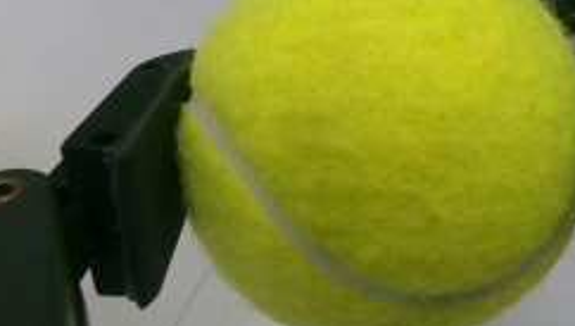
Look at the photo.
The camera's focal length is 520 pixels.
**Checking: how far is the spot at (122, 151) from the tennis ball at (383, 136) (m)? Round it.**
Approximately 0.04 m.

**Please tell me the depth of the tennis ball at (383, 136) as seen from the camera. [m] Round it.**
Approximately 0.07 m.

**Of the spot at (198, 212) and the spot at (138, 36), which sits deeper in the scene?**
The spot at (138, 36).

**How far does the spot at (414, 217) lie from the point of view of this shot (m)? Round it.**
Approximately 0.07 m.

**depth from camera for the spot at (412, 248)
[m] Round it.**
Approximately 0.07 m.

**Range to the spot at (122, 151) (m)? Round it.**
Approximately 0.08 m.

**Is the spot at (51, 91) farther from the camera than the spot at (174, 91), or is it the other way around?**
The spot at (51, 91).

